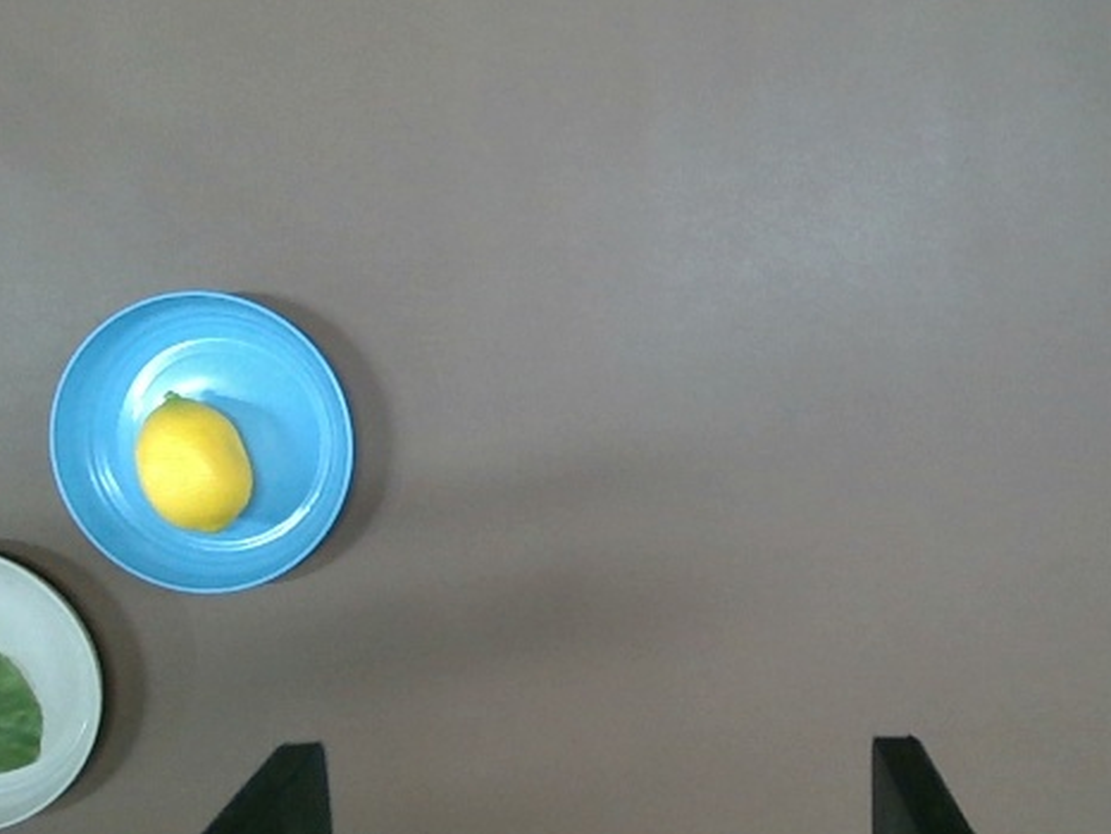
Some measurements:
The real-world width of the blue plate is close to 196 millimeters.
In the real scene, the blue plate at 220,351 and the lemon at 189,453 are separated by 80 millimeters, point to point.
